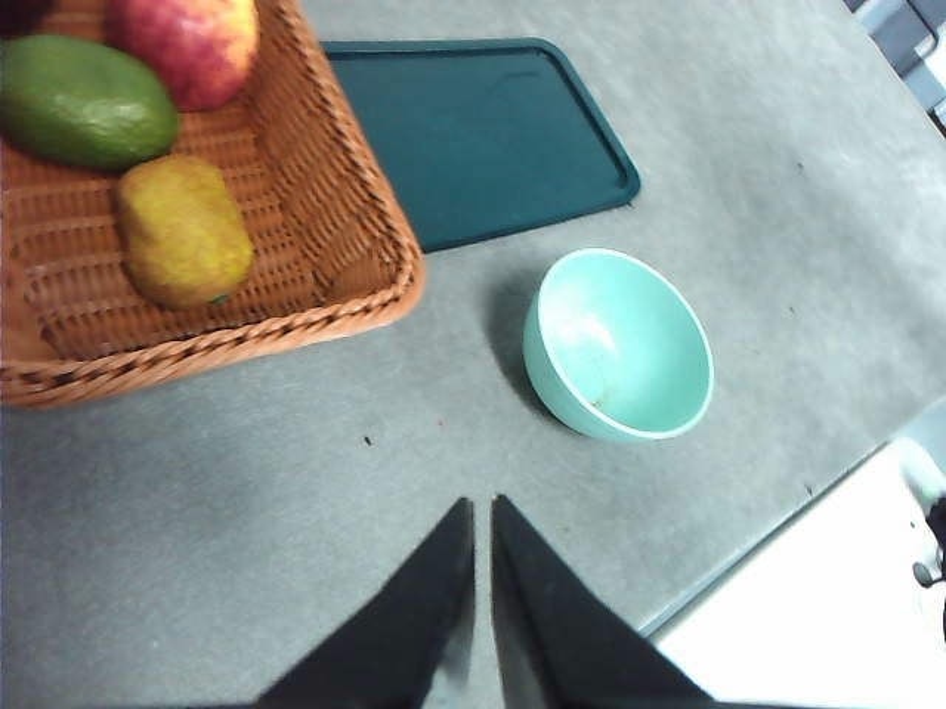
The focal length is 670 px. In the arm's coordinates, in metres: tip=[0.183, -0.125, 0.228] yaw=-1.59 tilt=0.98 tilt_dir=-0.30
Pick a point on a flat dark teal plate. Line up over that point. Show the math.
Flat dark teal plate: at (475, 132)
Going straight down, the gripper lands at: (296, 672)
Gap right in the image ≈ 0.070 m
Gap up in the image ≈ 0.351 m
Image right, in the arm's axes = (cos(yaw), sin(yaw)) = (cos(-1.59), sin(-1.59)) = (-0.019, -1.000)
Image up, in the arm's axes = (-sin(yaw), cos(yaw)) = (1.000, -0.019)
Move = gap right * image right + gap up * image up = 0.070 * (-0.019, -1.000) + 0.351 * (1.000, -0.019) = (0.350, -0.077) m
Goal = tip + move = (0.183, -0.125) + (0.350, -0.077) = (0.533, -0.202) m
Length of the move = sqrt(0.350^2 + (-0.077)^2) = 0.358 m
Lined up to begin with (within 0.02 m)? 0.358 >= 0.02, so no
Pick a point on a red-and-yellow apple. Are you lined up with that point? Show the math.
Red-and-yellow apple: at (191, 45)
Going straight down, the gripper lands at: (296, 672)
Gap right in the image ≈ -0.101 m
Gap up in the image ≈ 0.257 m
Image right, in the arm's axes = (cos(yaw), sin(yaw)) = (cos(-1.59), sin(-1.59)) = (-0.019, -1.000)
Image up, in the arm's axes = (-sin(yaw), cos(yaw)) = (1.000, -0.019)
Move = gap right * image right + gap up * image up = -0.101 * (-0.019, -1.000) + 0.257 * (1.000, -0.019) = (0.259, 0.096) m
Goal = tip + move = (0.183, -0.125) + (0.259, 0.096) = (0.442, -0.029) m
Length of the move = sqrt(0.259^2 + 0.096^2) = 0.276 m
Lined up (within 0.02 m)? 0.276 >= 0.02, so no
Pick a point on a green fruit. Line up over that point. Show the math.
Green fruit: at (84, 101)
Going straight down, the gripper lands at: (296, 672)
Gap right in the image ≈ -0.134 m
Gap up in the image ≈ 0.210 m
Image right, in the arm's axes = (cos(yaw), sin(yaw)) = (cos(-1.59), sin(-1.59)) = (-0.019, -1.000)
Image up, in the arm's axes = (-sin(yaw), cos(yaw)) = (1.000, -0.019)
Move = gap right * image right + gap up * image up = -0.134 * (-0.019, -1.000) + 0.210 * (1.000, -0.019) = (0.213, 0.130) m
Goal = tip + move = (0.183, -0.125) + (0.213, 0.130) = (0.396, 0.005) m
Length of the move = sqrt(0.213^2 + 0.130^2) = 0.250 m
Lined up to begin with (within 0.02 m)? 0.250 >= 0.02, so no
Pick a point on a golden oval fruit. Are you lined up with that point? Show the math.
Golden oval fruit: at (185, 228)
Going straight down, the gripper lands at: (296, 672)
Gap right in the image ≈ -0.082 m
Gap up in the image ≈ 0.163 m
Image right, in the arm's axes = (cos(yaw), sin(yaw)) = (cos(-1.59), sin(-1.59)) = (-0.019, -1.000)
Image up, in the arm's axes = (-sin(yaw), cos(yaw)) = (1.000, -0.019)
Move = gap right * image right + gap up * image up = -0.082 * (-0.019, -1.000) + 0.163 * (1.000, -0.019) = (0.165, 0.079) m
Goal = tip + move = (0.183, -0.125) + (0.165, 0.079) = (0.348, -0.046) m
Length of the move = sqrt(0.165^2 + 0.079^2) = 0.183 m
Lined up (within 0.02 m)? 0.183 >= 0.02, so no
